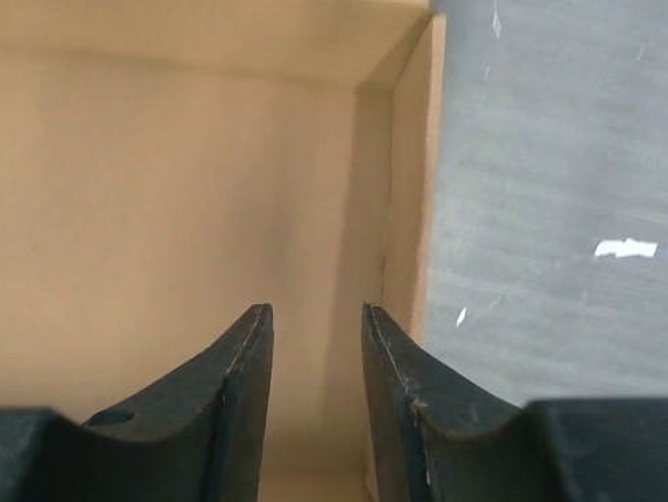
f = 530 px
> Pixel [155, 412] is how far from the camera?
About 0.075 meters.
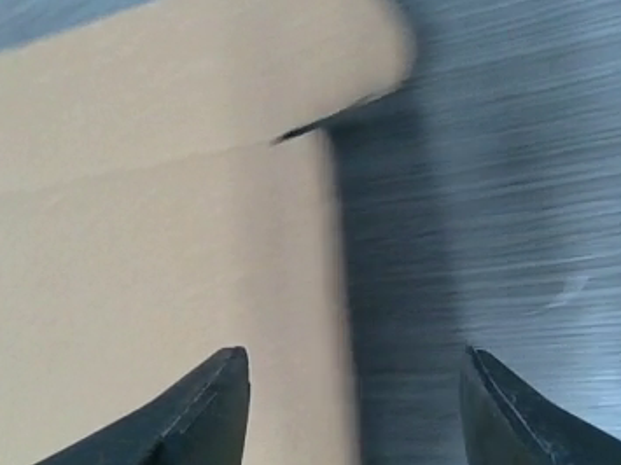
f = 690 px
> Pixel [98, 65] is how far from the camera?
About 0.282 meters.
